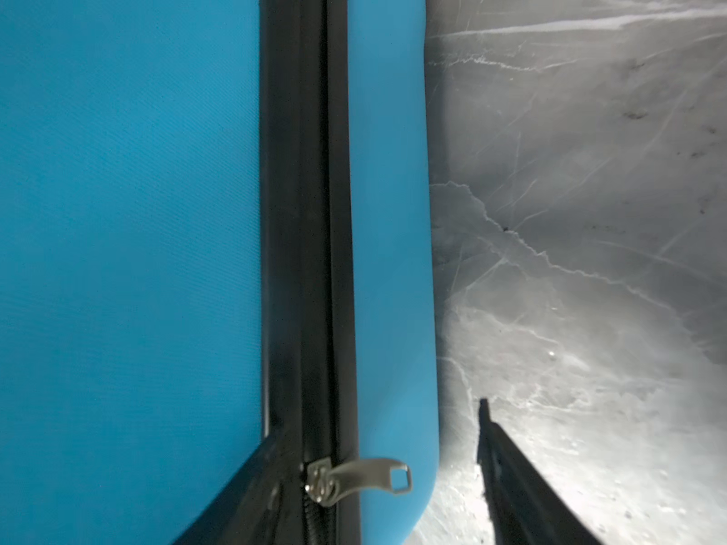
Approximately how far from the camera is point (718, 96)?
0.113m

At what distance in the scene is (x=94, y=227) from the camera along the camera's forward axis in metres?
0.076

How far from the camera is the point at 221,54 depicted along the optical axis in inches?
3.63

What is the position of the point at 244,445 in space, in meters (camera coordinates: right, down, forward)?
(-0.035, 0.048, 0.095)

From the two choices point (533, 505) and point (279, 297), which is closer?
point (533, 505)

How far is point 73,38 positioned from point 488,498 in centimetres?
14.7

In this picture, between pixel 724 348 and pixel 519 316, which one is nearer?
pixel 724 348

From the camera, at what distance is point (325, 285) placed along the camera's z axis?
0.108 metres

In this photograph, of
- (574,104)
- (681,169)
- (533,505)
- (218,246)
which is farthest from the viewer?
(574,104)

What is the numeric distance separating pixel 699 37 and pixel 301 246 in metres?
0.183

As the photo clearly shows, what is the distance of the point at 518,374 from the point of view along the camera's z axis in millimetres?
163

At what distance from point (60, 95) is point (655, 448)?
224 mm

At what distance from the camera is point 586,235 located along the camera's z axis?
0.471 ft

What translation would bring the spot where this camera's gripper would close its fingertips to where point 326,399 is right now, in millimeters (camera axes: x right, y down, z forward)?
(-17, -8, 10)

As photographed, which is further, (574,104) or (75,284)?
(574,104)

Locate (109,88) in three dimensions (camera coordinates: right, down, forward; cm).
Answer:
(-6.1, -4.2, 7.7)

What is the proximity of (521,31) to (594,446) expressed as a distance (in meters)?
0.210

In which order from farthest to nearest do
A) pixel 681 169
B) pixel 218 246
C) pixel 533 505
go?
pixel 681 169 → pixel 218 246 → pixel 533 505

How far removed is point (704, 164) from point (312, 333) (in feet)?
0.550

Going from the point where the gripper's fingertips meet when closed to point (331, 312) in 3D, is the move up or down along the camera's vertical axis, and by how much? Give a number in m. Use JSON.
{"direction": "up", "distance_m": 0.035}

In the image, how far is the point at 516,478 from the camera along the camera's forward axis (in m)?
0.069

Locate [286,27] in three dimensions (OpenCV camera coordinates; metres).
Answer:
(-0.025, -0.075, 0.099)

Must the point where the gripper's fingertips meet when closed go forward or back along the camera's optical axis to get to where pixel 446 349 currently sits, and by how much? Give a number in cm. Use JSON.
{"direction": "forward", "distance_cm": 9.8}

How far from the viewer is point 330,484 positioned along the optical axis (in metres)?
0.100

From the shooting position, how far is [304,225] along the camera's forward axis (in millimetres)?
103

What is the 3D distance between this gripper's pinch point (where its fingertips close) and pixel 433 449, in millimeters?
87

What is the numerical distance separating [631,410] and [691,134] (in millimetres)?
113
